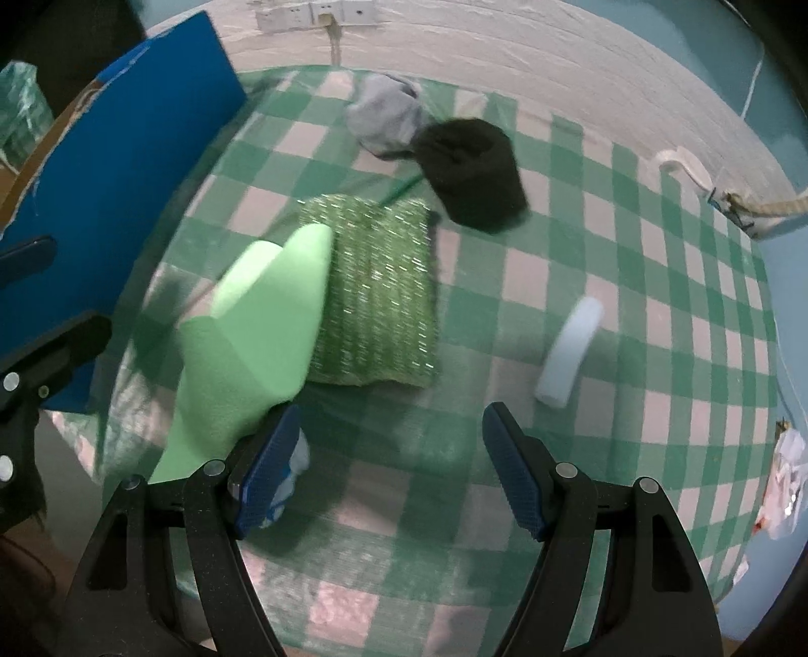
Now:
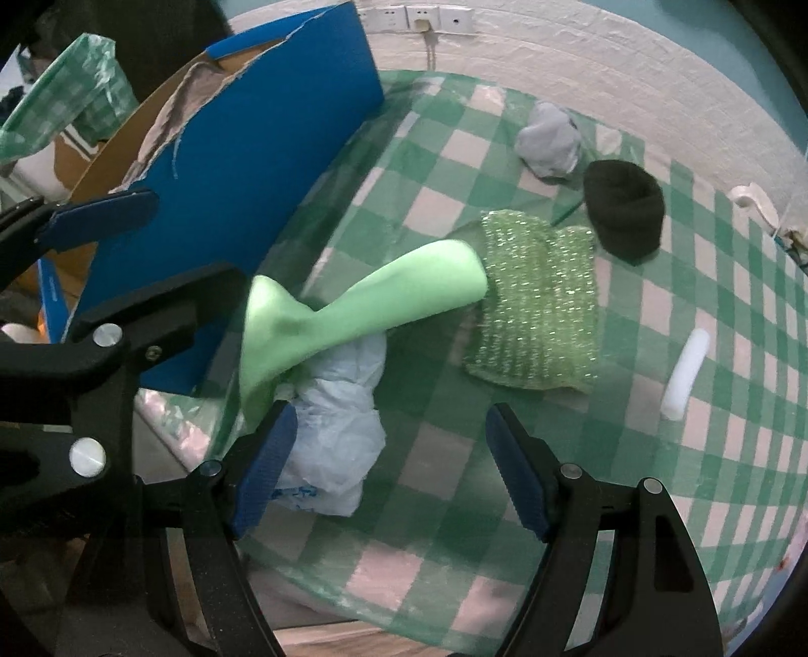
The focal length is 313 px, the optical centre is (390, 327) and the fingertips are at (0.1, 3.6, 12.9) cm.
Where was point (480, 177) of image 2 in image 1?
[310, 165]
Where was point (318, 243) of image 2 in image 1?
[160, 258]
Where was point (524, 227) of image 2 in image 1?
[338, 210]
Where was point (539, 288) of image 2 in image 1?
[352, 274]
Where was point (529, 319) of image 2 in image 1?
[341, 308]
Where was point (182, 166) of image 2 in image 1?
[42, 204]
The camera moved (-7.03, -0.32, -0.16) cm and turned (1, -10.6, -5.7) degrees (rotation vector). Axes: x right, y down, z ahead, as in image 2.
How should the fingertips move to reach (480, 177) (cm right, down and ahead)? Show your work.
In image 1: (310, 165)
Lens distortion: too large to triangulate
Depth by eye ≈ 19.3 cm
Right of the camera ≈ 6.2 cm
Down from the camera ≈ -10.4 cm
Offset = (right, down, depth) − fingertips = (6.2, -10.4, 19.3) − (0.1, 3.6, 12.9) = (6.1, -14.0, 6.4) cm
Would the fingertips close on that exact spot? no
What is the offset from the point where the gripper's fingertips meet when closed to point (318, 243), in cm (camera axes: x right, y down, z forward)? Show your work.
In image 1: (160, 258)
Lens distortion: too large to triangulate
Depth by eye ≈ 18.9 cm
Right of the camera ≈ -4.5 cm
Down from the camera ≈ -5.3 cm
Offset = (right, down, depth) − fingertips = (-4.5, -5.3, 18.9) − (0.1, 3.6, 12.9) = (-4.6, -8.9, 6.0) cm
Would the fingertips close on that exact spot? no
